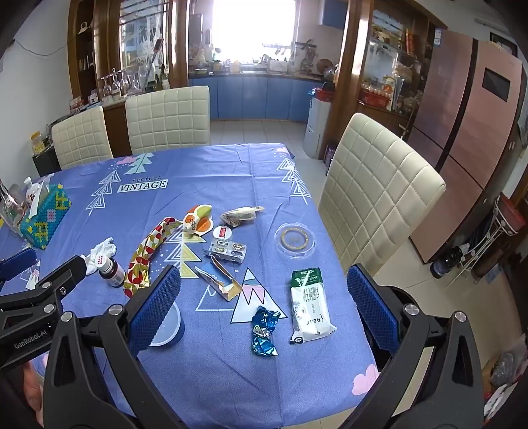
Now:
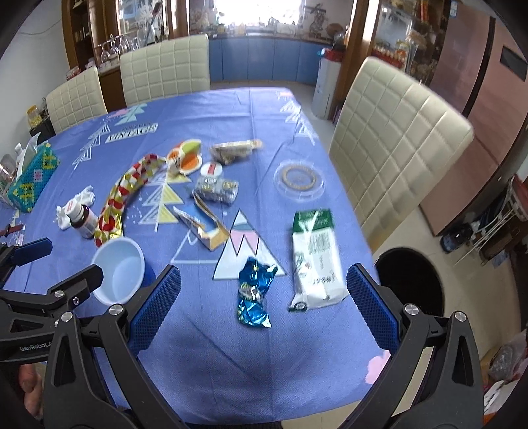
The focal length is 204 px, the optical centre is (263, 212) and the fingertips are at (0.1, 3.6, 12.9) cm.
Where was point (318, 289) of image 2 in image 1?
[311, 327]
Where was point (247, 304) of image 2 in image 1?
[259, 340]
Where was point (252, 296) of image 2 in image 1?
[263, 334]
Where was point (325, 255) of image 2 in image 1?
[315, 302]
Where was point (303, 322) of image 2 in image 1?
[300, 351]
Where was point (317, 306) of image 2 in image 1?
[311, 339]
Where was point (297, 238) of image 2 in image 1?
[294, 290]
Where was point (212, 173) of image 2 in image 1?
[223, 235]
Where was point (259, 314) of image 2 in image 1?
[269, 347]
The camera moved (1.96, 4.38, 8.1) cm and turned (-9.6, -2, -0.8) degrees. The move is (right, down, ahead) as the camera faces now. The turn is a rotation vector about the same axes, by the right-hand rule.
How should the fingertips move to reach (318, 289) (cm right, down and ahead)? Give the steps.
In image 1: (311, 327)
Lens distortion: too large to triangulate
Depth ≈ 21.2 cm
Right of the camera ≈ 6.2 cm
Down from the camera ≈ 8.7 cm
Offset = (right, down, depth) - fingertips = (6.2, 8.7, 21.2) - (0.1, 3.6, 12.9) = (6.1, 5.1, 8.3) cm
If I closed now, would that point be between the fingertips? no
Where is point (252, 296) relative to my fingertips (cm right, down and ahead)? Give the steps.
In image 1: (263, 334)
Lens distortion: noticeable, but triangulation still works here
Corrected for the turn = (263, 334) rotated by (9.6, 2, 0.8) degrees = (269, 292)
Parallax in x = 269 - 252 = 17 px
Pixels from centre = 269 - 263 = 6 px
Depth = (focal length * move right - pixels from centre * move ahead) / parallax = (204 * 1.96 - 6 * 8.1) / 17 = (399.84 - 48.6) / 17 = 351.24 / 17 = 20.7 cm
Right of the camera ≈ -1.2 cm
Down from the camera ≈ 9.1 cm
Offset = (right, down, depth) - fingertips = (-1.2, 9.1, 20.7) - (0.1, 3.6, 12.9) = (-1.3, 5.5, 7.8) cm
If I closed now, would that point be between the fingertips? no
